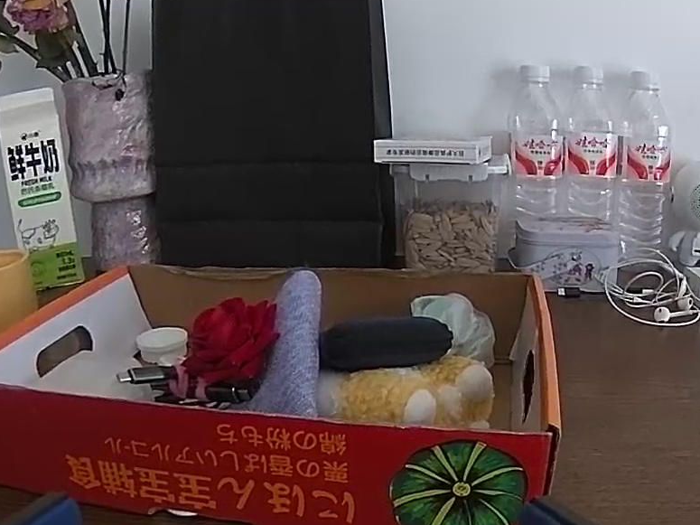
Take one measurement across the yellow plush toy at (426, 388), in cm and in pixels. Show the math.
Actual span ≈ 9.5 cm
Endpoints: (318, 383), (493, 392)
Span in pixels = √((493 − 318)² + (392 − 383)²) = 175 px
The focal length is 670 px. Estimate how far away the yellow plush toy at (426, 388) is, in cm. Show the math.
Depth = focal length × actual span ÷ span in pixels = 670 × 9.5 ÷ 175 = 36.4 cm
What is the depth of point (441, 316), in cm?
43.2
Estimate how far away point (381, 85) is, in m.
0.658
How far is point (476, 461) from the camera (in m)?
0.266
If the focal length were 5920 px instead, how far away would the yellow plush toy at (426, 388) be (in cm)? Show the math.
Depth = focal length × actual span ÷ span in pixels = 5920 × 9.5 ÷ 175 = 321.4 cm
